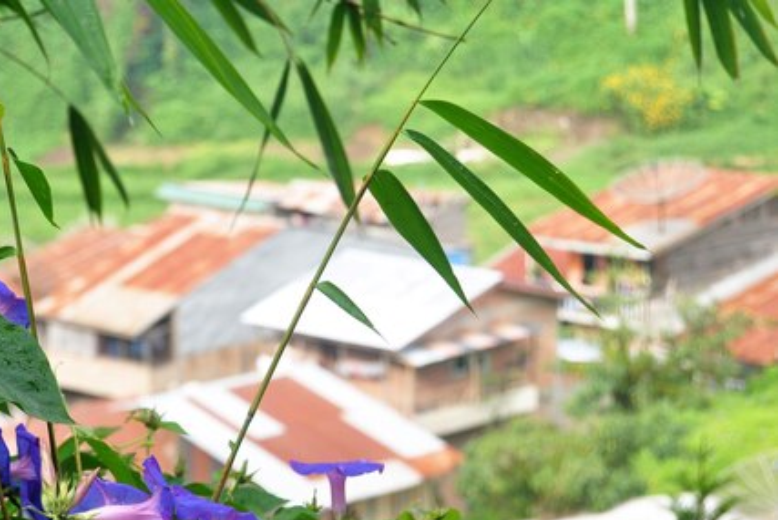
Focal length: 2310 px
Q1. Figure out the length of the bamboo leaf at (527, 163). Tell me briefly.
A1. About 0.17 metres.

